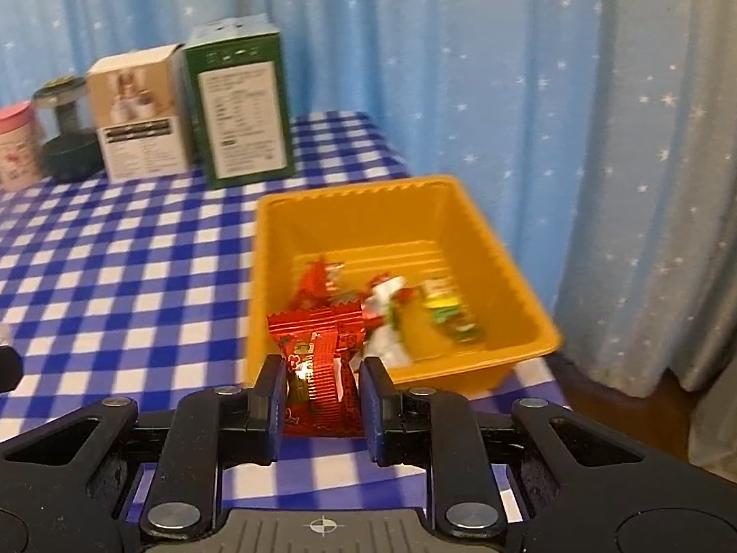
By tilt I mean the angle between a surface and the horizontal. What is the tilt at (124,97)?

about 87°

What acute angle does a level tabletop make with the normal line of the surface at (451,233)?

about 14°

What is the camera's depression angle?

about 38°

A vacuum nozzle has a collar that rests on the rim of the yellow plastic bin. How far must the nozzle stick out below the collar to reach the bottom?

about 6.6 centimeters

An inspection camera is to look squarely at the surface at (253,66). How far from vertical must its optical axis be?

about 87°

